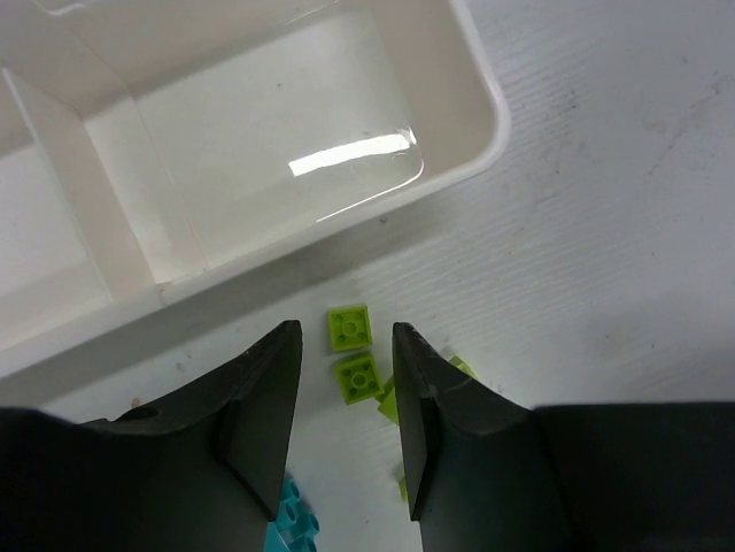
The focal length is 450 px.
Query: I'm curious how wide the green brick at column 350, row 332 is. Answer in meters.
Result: Roughly 0.016m.
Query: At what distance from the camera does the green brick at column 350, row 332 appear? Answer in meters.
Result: Maybe 0.179m.
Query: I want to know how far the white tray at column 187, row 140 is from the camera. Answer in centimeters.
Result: It's about 18.0cm away.
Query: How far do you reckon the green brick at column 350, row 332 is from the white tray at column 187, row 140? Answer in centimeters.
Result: Close to 10.1cm.
